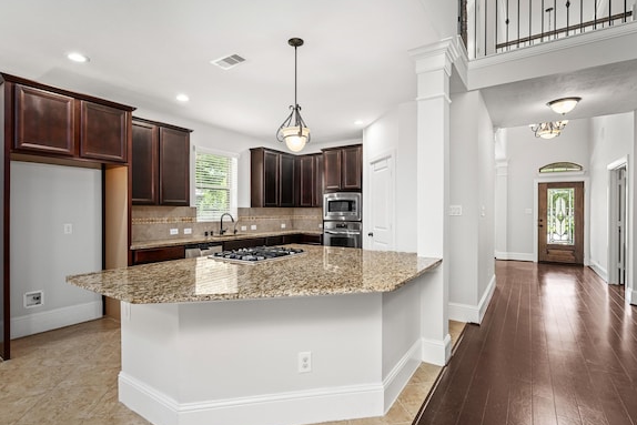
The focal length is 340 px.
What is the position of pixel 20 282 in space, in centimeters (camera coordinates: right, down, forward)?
(-300, 70, 334)

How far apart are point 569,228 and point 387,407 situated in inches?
312

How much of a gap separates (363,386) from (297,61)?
2690 mm

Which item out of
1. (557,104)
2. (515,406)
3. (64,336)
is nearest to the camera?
(515,406)

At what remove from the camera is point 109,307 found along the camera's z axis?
13.0ft

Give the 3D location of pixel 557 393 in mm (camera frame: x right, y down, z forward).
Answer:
(1627, 1233, 2361)

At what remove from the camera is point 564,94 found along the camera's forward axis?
3.84m

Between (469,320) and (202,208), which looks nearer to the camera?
(469,320)

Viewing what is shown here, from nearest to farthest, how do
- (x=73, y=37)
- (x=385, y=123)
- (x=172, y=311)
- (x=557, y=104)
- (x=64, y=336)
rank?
1. (x=172, y=311)
2. (x=73, y=37)
3. (x=64, y=336)
4. (x=557, y=104)
5. (x=385, y=123)

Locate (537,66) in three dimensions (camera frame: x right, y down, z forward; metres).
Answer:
(2.09, -1.40, 3.32)

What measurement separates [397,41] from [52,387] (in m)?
3.69

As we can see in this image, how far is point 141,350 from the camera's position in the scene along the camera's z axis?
2043mm

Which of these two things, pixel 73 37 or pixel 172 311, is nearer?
pixel 172 311

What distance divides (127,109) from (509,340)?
455 centimetres

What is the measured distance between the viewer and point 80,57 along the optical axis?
2.96m

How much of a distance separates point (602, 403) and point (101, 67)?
188 inches

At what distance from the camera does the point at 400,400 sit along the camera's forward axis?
2.24 m

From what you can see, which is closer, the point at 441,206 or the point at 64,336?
the point at 441,206

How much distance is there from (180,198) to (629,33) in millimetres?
5007

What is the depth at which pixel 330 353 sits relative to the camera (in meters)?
2.03

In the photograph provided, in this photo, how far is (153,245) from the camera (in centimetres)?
390

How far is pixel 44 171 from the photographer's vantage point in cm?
349

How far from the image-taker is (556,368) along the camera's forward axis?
107 inches
